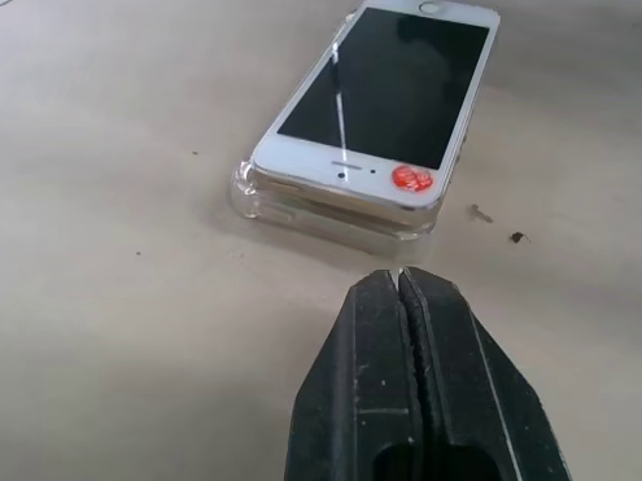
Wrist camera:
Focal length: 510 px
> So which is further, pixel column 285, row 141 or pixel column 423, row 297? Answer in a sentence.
In terms of distance to the camera, between pixel column 285, row 141 and pixel column 423, row 297 the larger belongs to pixel column 285, row 141.
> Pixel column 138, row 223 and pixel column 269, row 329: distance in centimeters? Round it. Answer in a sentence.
Taking depth into account, pixel column 138, row 223 and pixel column 269, row 329 are 5 centimetres apart.
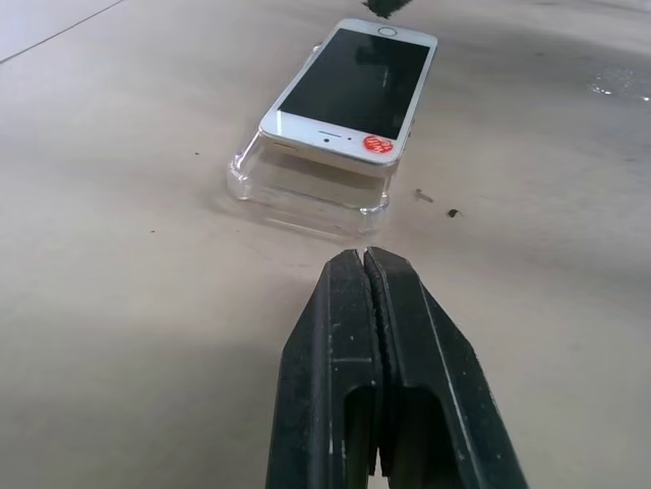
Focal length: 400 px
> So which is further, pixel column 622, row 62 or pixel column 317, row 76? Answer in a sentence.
In terms of distance to the camera, between pixel column 622, row 62 and pixel column 317, row 76 the larger belongs to pixel column 622, row 62.
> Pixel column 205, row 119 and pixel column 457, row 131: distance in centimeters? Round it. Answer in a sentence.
Taking depth into account, pixel column 205, row 119 and pixel column 457, row 131 are 11 centimetres apart.
